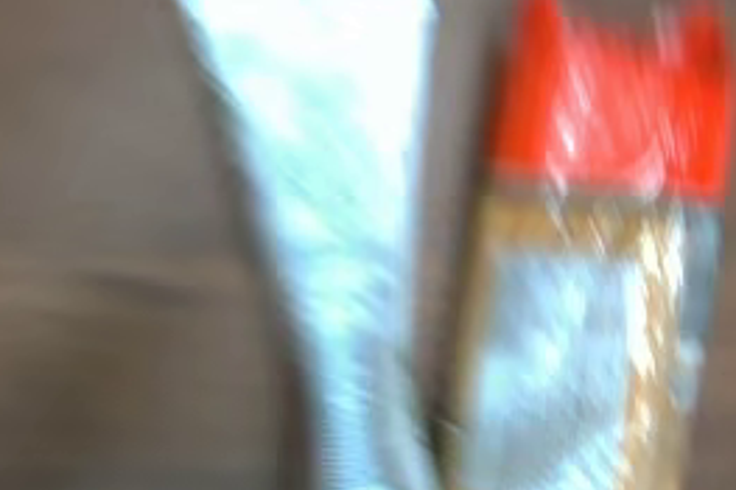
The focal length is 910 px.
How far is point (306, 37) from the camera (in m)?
0.283
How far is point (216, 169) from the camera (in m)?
0.305
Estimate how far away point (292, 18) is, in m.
0.285
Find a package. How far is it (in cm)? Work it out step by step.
Pixel: (597, 219)
Edges: (451, 404), (687, 437)
Size in the image = √((687 − 451)² + (437 − 404)²) = 238 px
True size ≈ 7.5 cm
Depth = focal length × true size / size in the image = 910 × 7.5 / 238 = 28.7 cm
